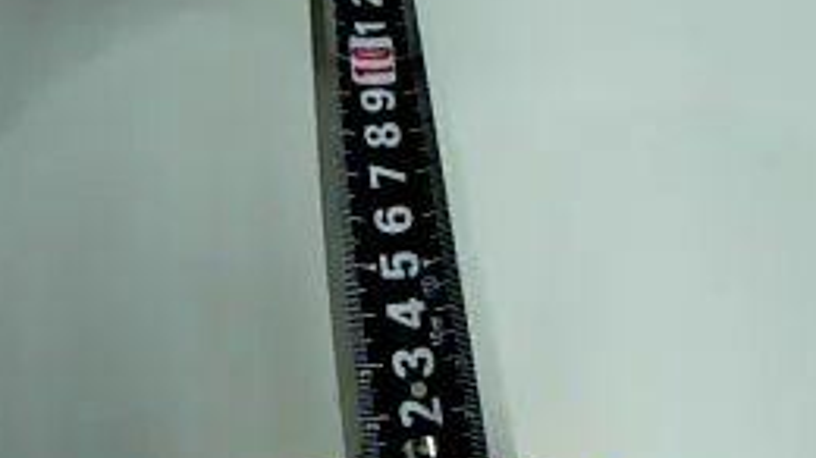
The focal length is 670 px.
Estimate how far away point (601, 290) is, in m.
0.140
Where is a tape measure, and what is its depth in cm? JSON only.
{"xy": [400, 290], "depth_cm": 12.4}
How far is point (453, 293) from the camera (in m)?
0.126
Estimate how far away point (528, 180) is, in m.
0.150
